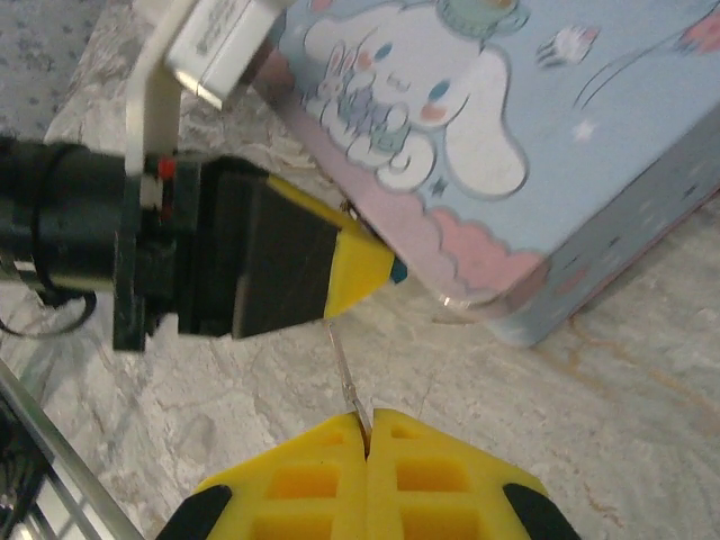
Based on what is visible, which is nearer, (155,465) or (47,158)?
(47,158)

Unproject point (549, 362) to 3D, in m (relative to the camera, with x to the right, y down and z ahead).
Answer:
(0.077, 0.038, 0.179)

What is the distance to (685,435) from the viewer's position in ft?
0.491

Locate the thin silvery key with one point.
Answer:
(347,377)

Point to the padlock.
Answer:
(399, 271)

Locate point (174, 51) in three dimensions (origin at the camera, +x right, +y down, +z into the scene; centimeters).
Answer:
(-6.1, -7.2, 14.2)

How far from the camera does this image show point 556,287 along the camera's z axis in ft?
0.452

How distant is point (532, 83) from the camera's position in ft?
0.430

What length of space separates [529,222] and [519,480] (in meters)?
0.075

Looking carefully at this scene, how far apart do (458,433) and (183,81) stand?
17.5cm

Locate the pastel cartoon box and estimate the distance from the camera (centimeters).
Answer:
(484, 147), 13.6 centimeters

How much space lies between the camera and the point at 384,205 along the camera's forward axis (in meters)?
0.150

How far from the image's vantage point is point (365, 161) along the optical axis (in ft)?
0.528

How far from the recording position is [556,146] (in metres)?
0.123

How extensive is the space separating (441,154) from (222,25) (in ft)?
0.271

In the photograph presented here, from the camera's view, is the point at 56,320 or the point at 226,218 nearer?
the point at 226,218

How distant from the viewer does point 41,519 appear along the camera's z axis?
0.344 meters

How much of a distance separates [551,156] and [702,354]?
96 mm

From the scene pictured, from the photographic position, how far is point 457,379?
198 mm

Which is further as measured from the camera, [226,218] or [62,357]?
[62,357]
